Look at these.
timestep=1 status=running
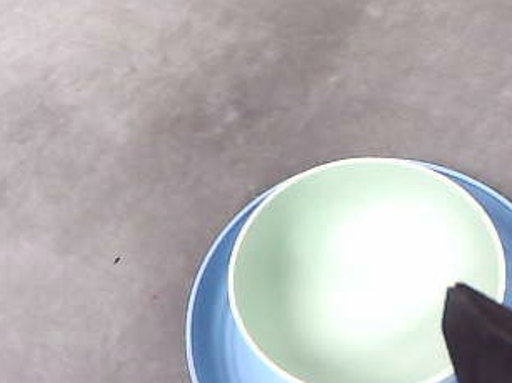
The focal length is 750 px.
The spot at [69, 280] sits 19.8 inches from the camera.
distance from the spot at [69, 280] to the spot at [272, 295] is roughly 6.1 inches
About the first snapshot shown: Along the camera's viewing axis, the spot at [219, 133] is 21.3 inches out.
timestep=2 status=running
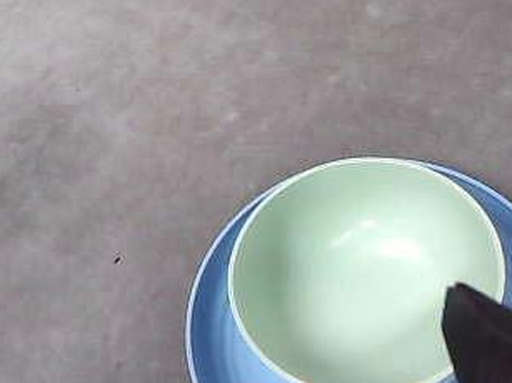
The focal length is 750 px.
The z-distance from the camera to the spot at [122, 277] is 19.4 inches.
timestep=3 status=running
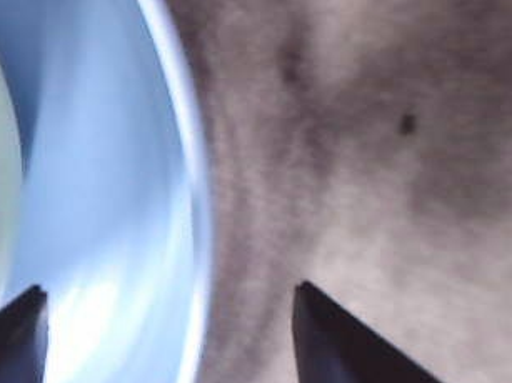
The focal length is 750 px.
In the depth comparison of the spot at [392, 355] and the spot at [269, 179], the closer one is the spot at [392, 355].
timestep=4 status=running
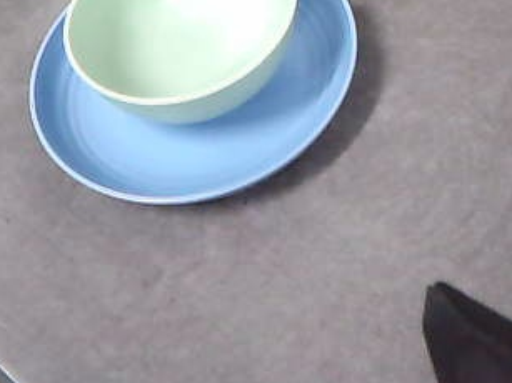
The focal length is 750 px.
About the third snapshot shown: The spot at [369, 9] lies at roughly 5.4 inches from the camera.
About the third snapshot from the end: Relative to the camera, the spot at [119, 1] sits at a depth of 26.2 inches.
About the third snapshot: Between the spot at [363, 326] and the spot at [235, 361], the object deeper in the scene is the spot at [235, 361].
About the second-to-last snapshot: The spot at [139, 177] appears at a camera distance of 6.3 inches.
